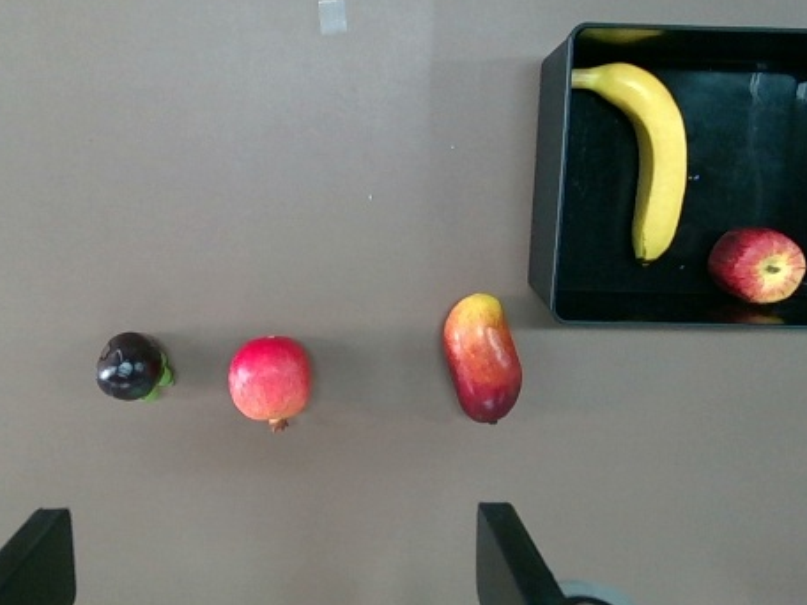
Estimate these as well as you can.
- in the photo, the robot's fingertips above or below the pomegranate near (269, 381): below
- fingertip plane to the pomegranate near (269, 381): 0.438 metres
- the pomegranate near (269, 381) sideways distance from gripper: left: 0.037 metres
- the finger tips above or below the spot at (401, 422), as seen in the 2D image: below
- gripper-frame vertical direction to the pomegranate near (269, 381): down
